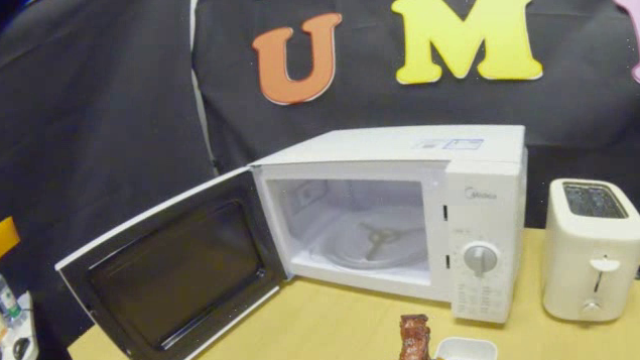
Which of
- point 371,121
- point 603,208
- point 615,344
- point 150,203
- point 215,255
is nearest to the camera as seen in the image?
point 615,344

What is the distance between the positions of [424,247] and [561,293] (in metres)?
0.261

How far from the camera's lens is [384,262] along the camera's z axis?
1.699ft

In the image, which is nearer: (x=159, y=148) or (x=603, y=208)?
(x=603, y=208)

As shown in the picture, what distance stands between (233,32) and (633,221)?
126.3 cm

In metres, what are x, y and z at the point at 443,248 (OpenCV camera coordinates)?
(0.162, 0.101, 0.396)

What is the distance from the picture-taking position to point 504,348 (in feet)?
1.010

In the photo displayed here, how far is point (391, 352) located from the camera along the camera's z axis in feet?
1.190

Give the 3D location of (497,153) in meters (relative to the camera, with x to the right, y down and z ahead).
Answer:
(0.209, -0.043, 0.351)

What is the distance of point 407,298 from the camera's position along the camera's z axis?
1.547ft

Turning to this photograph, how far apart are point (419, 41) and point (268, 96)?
508mm

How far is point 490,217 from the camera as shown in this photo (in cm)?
31.3

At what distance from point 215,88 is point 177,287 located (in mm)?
942

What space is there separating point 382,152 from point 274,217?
0.236 meters

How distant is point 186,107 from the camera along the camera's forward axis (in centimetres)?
114.5

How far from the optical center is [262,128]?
42.66 inches

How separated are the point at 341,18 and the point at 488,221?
0.773 metres

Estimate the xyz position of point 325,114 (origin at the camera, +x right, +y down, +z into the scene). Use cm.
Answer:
(0.7, -21.6, 93.4)

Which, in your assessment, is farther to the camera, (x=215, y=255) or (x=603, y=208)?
(x=215, y=255)

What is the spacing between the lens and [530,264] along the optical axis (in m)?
0.470

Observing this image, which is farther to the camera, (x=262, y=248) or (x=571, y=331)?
(x=262, y=248)

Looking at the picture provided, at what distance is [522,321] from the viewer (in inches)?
13.61

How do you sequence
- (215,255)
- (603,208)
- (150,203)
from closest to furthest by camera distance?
(603,208) → (215,255) → (150,203)
